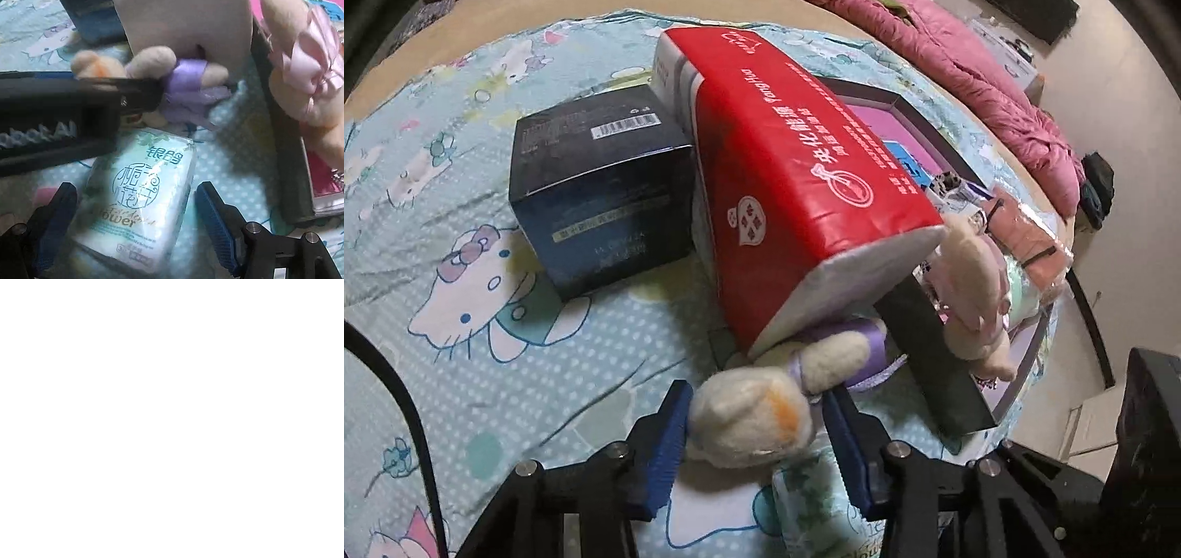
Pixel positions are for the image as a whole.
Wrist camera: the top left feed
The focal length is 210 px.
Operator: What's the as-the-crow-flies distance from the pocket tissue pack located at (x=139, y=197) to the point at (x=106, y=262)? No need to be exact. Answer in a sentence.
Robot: A straight line from the pocket tissue pack located at (x=139, y=197) to the point at (x=106, y=262) would be 6 centimetres long.
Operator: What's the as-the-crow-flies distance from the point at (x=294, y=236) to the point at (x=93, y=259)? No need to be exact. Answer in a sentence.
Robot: A straight line from the point at (x=294, y=236) to the point at (x=93, y=259) would be 13 centimetres long.
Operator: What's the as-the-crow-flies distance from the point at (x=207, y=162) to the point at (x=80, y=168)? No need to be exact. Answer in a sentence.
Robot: A straight line from the point at (x=207, y=162) to the point at (x=80, y=168) would be 9 centimetres long.
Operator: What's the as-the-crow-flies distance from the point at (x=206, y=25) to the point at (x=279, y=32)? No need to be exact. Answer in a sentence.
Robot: A straight line from the point at (x=206, y=25) to the point at (x=279, y=32) would be 4 centimetres long.
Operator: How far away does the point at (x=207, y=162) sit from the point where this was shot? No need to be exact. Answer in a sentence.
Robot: The distance from the camera to the point at (x=207, y=162) comes out to 13 centimetres.
